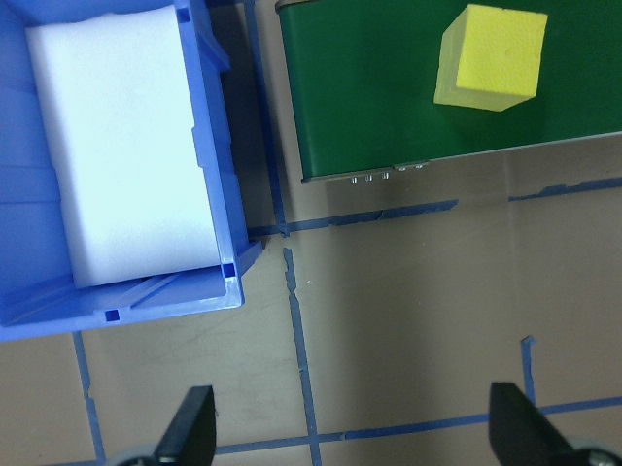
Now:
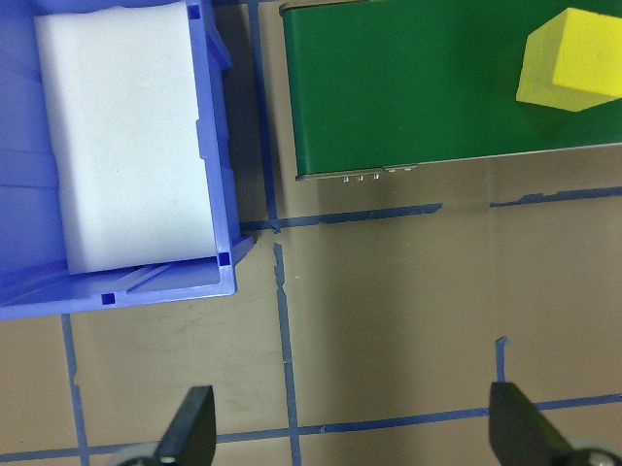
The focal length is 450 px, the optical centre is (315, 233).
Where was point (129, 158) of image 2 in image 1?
[130, 168]
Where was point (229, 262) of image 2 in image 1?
[235, 273]
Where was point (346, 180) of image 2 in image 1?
[354, 180]
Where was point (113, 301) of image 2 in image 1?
[117, 318]
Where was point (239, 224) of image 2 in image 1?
[246, 230]
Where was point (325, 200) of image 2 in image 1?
[334, 201]
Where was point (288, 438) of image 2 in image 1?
[307, 446]
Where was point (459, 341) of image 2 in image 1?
[481, 342]
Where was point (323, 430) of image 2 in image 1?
[343, 437]
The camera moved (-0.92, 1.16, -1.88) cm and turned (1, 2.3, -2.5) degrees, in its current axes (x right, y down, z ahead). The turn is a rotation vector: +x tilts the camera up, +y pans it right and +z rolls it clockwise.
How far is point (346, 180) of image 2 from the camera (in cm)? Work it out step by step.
Same point in image 1: (354, 180)
Lens distortion: small
Corrected for the turn = (354, 180) rotated by (-1, -2.3, 2.5) degrees = (338, 189)
Shift in y = 189 - 180 = 9 px, too small to triangulate
Depth by eye: about 48.9 cm
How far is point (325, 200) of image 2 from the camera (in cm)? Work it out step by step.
Same point in image 1: (334, 201)
Lens distortion: small
Corrected for the turn = (334, 201) rotated by (-1, -2.3, 2.5) degrees = (317, 209)
Shift in y = 209 - 200 = 9 px, too small to triangulate
Depth by eye: about 49.7 cm
